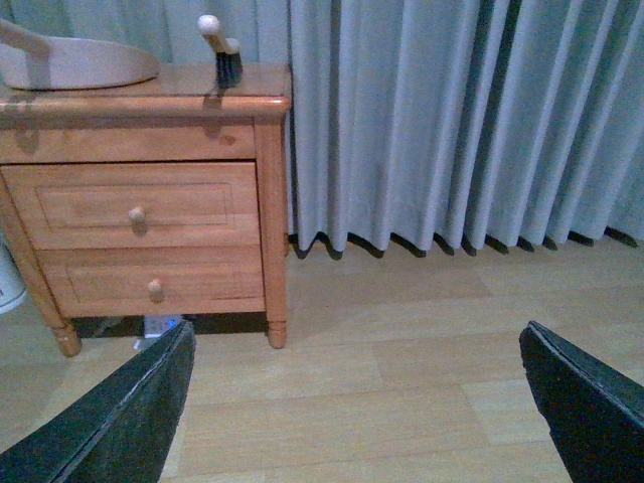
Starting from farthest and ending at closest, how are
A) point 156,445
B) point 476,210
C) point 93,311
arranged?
point 476,210
point 93,311
point 156,445

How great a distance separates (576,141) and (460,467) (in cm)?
81.8

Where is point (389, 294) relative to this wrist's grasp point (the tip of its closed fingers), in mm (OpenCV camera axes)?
(168, 103, 940)

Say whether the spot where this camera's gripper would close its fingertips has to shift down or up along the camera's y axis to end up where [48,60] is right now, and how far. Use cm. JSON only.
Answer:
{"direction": "up", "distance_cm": 29.0}

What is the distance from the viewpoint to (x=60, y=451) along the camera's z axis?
0.203ft

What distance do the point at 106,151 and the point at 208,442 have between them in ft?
1.657

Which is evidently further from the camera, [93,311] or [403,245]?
[403,245]

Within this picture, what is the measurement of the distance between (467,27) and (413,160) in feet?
0.996

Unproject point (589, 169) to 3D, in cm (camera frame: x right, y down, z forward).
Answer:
(68.7, -19.7, 102.2)

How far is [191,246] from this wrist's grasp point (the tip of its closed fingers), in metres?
0.637

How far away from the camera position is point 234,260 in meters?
0.715

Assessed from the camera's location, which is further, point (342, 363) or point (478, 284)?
point (478, 284)

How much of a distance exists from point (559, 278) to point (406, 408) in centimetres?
63.6

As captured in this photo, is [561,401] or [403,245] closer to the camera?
[561,401]

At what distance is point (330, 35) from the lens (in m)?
0.842

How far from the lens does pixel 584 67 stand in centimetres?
86.7

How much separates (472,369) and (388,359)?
0.174 metres

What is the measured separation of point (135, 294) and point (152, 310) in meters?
0.045

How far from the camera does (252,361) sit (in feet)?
2.767

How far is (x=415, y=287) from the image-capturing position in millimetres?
1065

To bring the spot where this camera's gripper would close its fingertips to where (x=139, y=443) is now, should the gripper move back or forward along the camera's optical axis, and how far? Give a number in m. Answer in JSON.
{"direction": "back", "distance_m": 0.023}

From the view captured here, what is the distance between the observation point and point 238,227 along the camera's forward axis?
68.5 centimetres

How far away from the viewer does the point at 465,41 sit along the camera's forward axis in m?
0.839

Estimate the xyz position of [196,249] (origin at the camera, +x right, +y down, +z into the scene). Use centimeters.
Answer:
(-21.8, 0.6, 69.6)

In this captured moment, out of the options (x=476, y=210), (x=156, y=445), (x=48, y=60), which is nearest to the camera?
(x=156, y=445)

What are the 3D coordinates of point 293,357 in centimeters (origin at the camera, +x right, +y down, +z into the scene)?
(-6.2, 23.9, 85.7)

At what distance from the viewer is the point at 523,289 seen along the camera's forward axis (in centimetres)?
105.3
